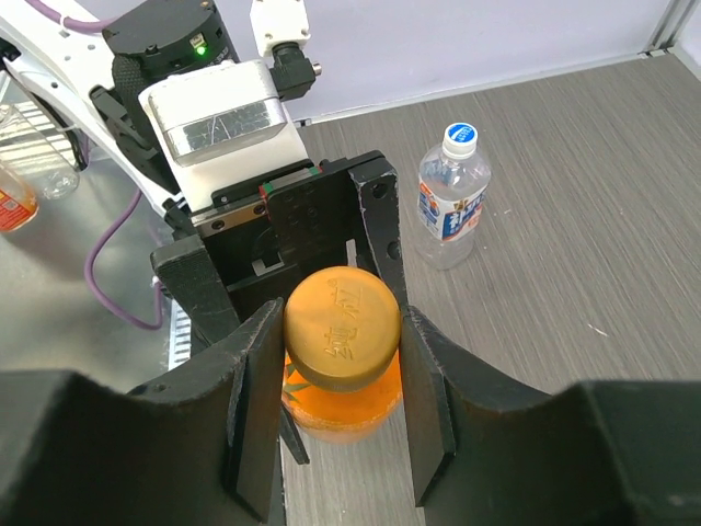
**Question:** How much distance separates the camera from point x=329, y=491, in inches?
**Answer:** Approximately 16.9 inches.

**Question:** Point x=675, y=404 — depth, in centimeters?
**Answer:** The camera is 3.3 centimeters from point x=675, y=404.

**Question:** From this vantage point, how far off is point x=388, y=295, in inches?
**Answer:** It's roughly 5.6 inches from the lens.

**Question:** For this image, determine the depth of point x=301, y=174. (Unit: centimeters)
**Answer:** 19.8 centimeters.

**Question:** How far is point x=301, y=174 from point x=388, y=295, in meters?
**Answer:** About 0.084 meters apart.

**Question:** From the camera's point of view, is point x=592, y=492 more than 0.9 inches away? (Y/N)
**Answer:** Y

